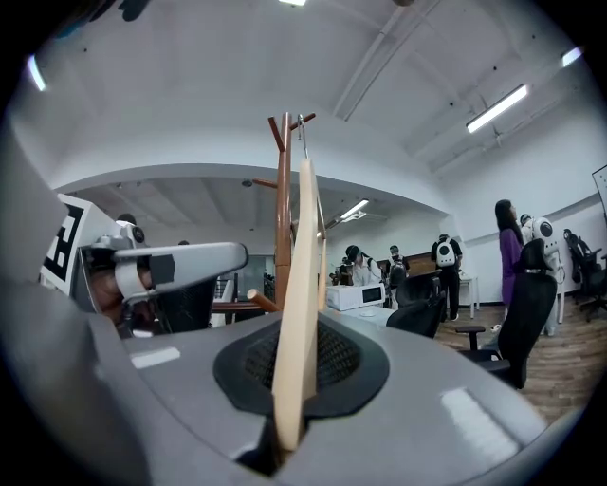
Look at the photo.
<question>Tell me the distance between the camera and the spot at column 244, row 154. (in centimeters)</question>
<answer>about 117 cm</answer>
<question>More than 110 cm between the camera and the spot at column 408, row 136?</question>
<answer>yes</answer>
<question>Please tell me the depth of the spot at column 358, row 302 as seen from the camera. (in centimeters)</question>
<answer>about 153 cm</answer>
<question>i need the depth for the spot at column 185, row 239
(in centimeters)</question>
<answer>about 510 cm</answer>
<question>If I drew a straight line from the spot at column 183, row 229 to the spot at column 244, row 154, how long would it be in centimeters?</question>
<answer>about 624 cm</answer>
<question>Where along the depth axis is the spot at column 183, row 229, counting from the camera in centimeters?</question>
<answer>about 510 cm</answer>
<question>Give the depth of the spot at column 188, row 180 relative to the camera. (in centimeters)</question>
<answer>about 303 cm</answer>
